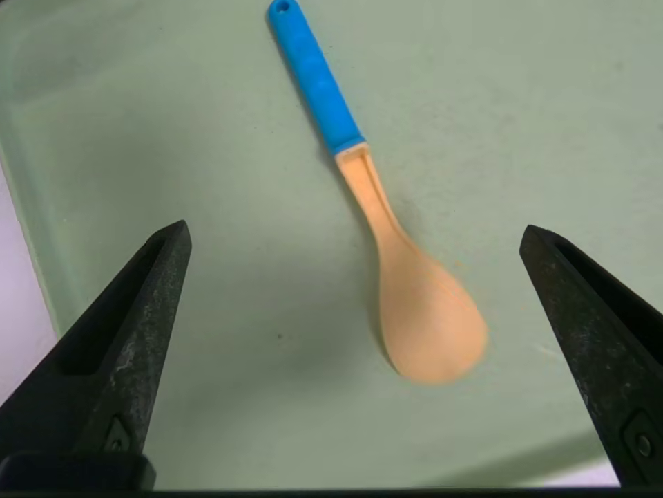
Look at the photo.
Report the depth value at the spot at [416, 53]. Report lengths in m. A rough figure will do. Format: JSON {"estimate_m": 0.19}
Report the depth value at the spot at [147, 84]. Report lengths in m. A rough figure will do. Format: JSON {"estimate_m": 0.20}
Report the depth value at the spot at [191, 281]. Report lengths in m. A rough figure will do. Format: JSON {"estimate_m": 0.19}
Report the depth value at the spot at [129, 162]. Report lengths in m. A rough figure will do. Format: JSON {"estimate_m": 0.20}
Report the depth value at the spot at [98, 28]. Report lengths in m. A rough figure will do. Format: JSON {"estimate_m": 0.20}
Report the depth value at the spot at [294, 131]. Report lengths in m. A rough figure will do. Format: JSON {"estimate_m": 0.19}
